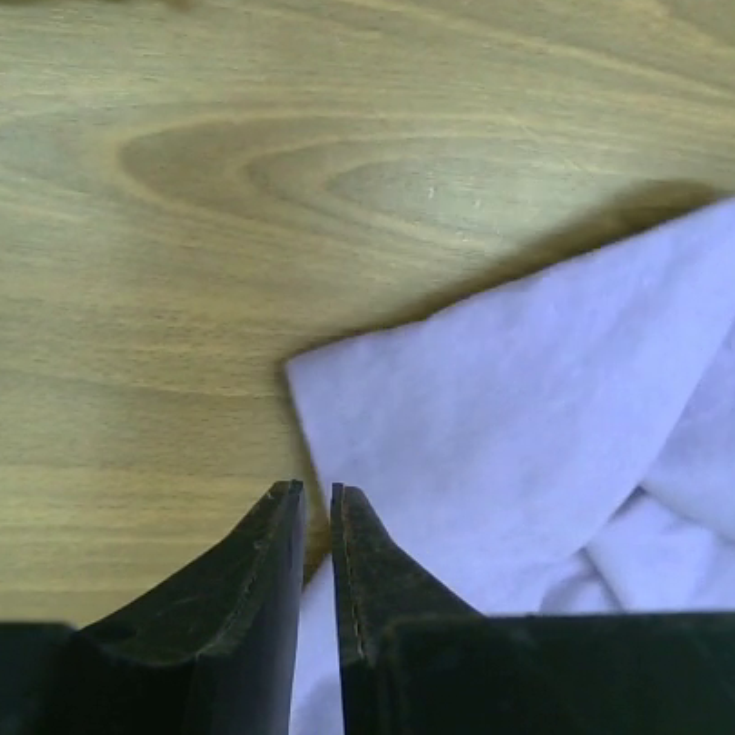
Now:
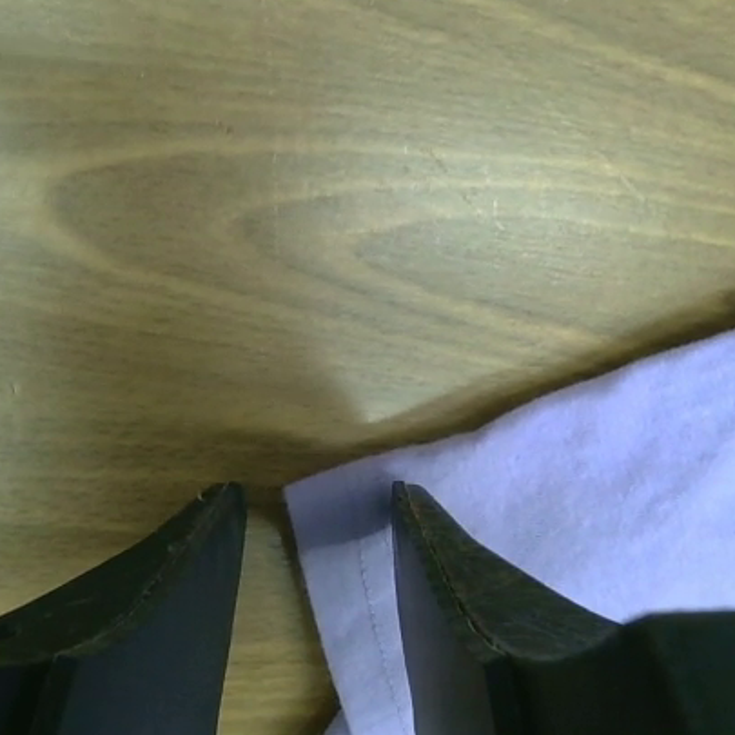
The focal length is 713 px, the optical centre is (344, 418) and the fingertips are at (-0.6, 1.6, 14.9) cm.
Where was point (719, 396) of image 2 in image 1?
[621, 288]
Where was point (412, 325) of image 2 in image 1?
[372, 239]
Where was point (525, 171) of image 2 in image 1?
[447, 125]
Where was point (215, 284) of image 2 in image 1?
[230, 211]
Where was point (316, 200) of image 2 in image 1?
[297, 151]
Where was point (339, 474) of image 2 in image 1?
[324, 353]
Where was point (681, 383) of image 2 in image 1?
[589, 280]
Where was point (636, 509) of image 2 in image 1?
[554, 376]
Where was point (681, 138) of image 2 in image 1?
[567, 95]
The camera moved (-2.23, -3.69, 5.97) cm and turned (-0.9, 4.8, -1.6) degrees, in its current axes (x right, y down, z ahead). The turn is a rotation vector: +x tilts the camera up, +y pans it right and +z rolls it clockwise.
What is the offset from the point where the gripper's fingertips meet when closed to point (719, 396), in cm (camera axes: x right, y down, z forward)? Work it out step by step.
Same point in image 1: (621, 288)
Lens distortion: small
Without the rotation = (621, 288) rotated by (0.9, -4.8, 1.6) degrees = (558, 287)
Parallax in x = 558 - 719 = -161 px
Pixels from centre = 558 - 344 = 214 px
Depth = (focal length · move right - pixels from centre · move ahead) / parallax = (713 · (-2.23) - 214 · 5.97) / (-161) = (-1589.99 - 1277.58) / (-161) = -2867.57 / (-161) = 17.8 cm
Right of the camera = (x - centre x) · depth / focal length = (719 - 344) · 17.8 / 713 = 9.4 cm
Down from the camera = (y - centre y) · depth / focal length = (396 - 418) · 17.8 / 713 = -0.5 cm
Offset = (right, down, depth) - fingertips = (9.4, -0.5, 17.8) - (-0.6, 1.6, 14.9) = (10.0, -2.1, 2.9) cm
If I closed now, would that point be between the fingertips? no
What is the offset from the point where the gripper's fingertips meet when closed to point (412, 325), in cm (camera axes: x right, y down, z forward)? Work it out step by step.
Same point in image 1: (372, 239)
Lens distortion: small
Without the rotation = (372, 239) rotated by (0.9, -4.8, 1.6) degrees = (317, 227)
Parallax in y = 227 - 325 = -98 px
Pixels from centre = 227 - 418 = -191 px
Depth = (focal length · move down - pixels from centre · move ahead) / parallax = (713 · (-3.69) - (-191) · 5.97) / (-98) = (-2630.97 - (-1140.27)) / (-98) = -1490.7 / (-98) = 15.2 cm
Right of the camera = (x - centre x) · depth / focal length = (412 - 344) · 15.2 / 713 = 1.4 cm
Down from the camera = (y - centre y) · depth / focal length = (325 - 418) · 15.2 / 713 = -2.0 cm
Offset = (right, down, depth) - fingertips = (1.4, -2.0, 15.2) - (-0.6, 1.6, 14.9) = (2.0, -3.6, 0.3) cm
If I closed now, would that point be between the fingertips? no
